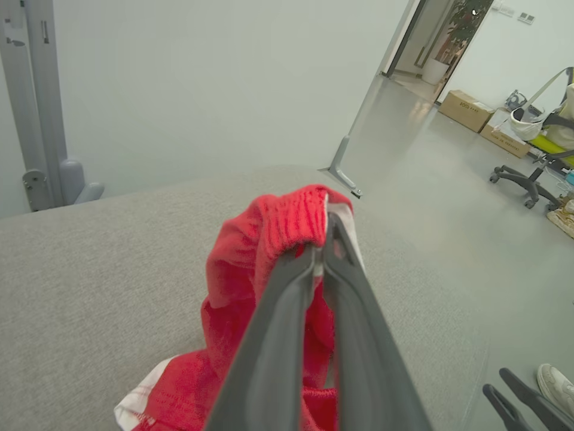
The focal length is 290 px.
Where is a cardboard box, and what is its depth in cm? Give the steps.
Position in the image: (461, 108)
Edge pixels: (445, 98), (486, 122)
Apparent size = sqrt((486 - 445)**2 + (122 - 98)**2) = 48 px
Real size ~ 52.8 cm
Distance from the camera = focal length * real size / apparent size = 290 * 52.8 / 48 = 319.0 cm
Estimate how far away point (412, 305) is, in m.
0.424
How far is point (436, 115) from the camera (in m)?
3.319
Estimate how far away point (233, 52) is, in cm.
69.2
